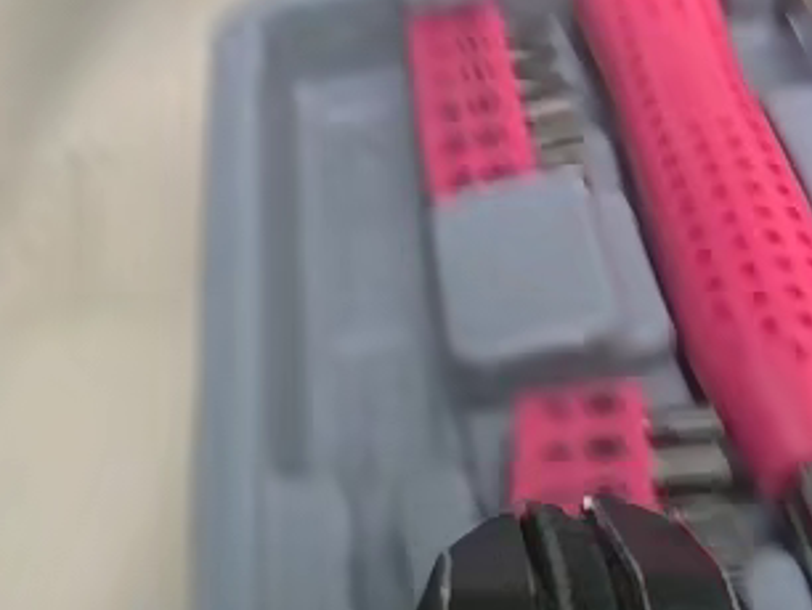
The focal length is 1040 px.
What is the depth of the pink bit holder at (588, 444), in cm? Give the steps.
Physical size ≈ 1.6 cm
Endpoints: (513, 444), (648, 444)
Size in the image = 648 - 513 = 135 px
Depth = focal length * physical size / size in the image = 1040 * 1.6 / 135 = 12.3 cm
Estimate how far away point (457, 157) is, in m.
0.155
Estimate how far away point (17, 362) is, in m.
0.165
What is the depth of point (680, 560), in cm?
8.2
